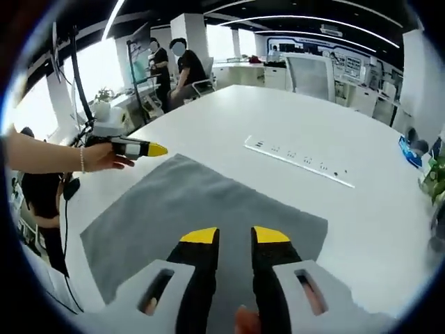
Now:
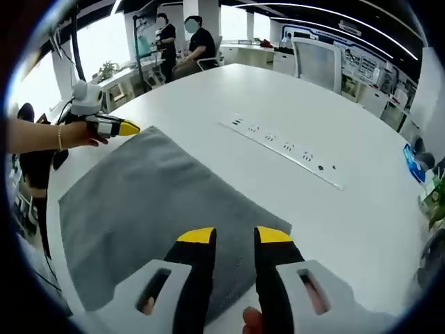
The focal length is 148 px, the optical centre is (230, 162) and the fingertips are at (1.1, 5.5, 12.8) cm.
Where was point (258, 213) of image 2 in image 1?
[298, 216]
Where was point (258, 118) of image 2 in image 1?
[273, 137]
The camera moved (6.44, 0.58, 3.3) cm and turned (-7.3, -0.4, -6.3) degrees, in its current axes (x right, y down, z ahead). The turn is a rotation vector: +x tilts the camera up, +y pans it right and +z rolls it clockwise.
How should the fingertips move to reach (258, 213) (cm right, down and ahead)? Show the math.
Same point in image 1: (298, 216)
Lens distortion: too large to triangulate
Depth ≈ 17.8 cm
Right of the camera ≈ 3.5 cm
Down from the camera ≈ 6.5 cm
From the fingertips = (right, down, depth) − fingertips = (3.5, 6.5, 17.8) − (1.1, 5.5, 12.8) = (2.4, 1.0, 5.0) cm
Between the fingers? no
